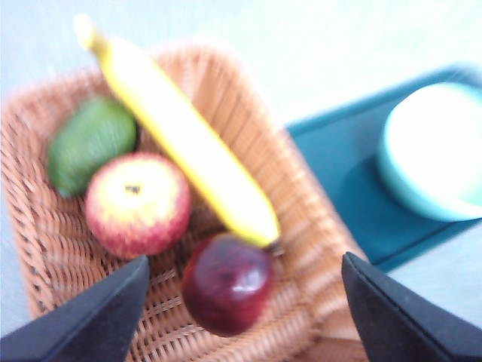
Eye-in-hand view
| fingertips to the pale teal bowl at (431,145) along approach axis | 23.8 cm |
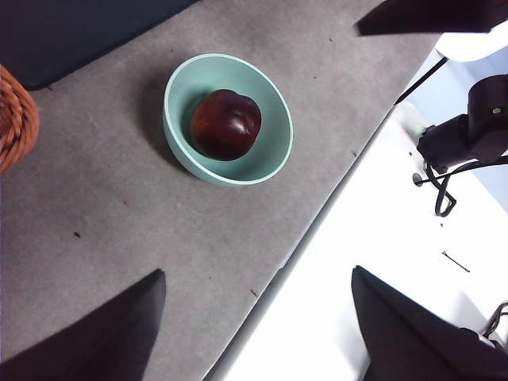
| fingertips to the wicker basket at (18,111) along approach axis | 12.2 cm |
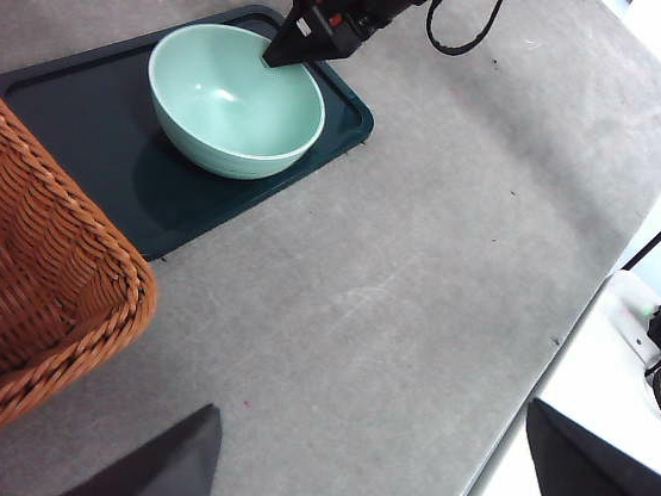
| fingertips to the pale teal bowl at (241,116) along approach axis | 35.2 cm |
